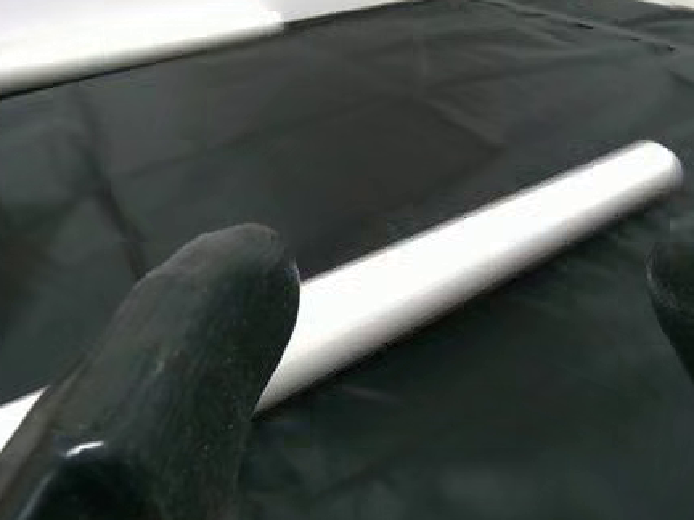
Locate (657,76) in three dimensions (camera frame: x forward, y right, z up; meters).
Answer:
(0.478, 0.242, 0.143)

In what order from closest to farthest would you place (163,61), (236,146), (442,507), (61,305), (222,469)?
1. (222,469)
2. (442,507)
3. (61,305)
4. (236,146)
5. (163,61)

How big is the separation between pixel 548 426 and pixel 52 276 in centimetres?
23.0

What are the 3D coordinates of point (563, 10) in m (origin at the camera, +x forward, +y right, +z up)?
(0.698, 0.243, 0.282)

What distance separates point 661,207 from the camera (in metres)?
0.314

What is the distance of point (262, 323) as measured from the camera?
0.087 meters

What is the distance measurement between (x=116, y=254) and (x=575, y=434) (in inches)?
8.92

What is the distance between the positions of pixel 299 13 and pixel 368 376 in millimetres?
590

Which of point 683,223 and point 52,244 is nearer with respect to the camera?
point 683,223

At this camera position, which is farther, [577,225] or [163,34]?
[163,34]

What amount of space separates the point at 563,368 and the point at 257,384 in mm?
169

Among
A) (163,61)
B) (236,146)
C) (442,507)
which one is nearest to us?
(442,507)

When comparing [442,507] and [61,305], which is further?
[61,305]

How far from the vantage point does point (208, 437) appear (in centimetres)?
7.1

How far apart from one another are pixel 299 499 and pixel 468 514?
0.159 ft

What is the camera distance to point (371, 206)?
0.342 m

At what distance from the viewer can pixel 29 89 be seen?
0.607 metres

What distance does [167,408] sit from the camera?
0.064 meters

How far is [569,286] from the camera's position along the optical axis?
26.8 centimetres

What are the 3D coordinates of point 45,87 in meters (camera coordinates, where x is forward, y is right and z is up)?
(0.614, -0.271, 0.158)

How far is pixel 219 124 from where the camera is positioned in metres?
0.471

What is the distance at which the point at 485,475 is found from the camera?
0.197 meters
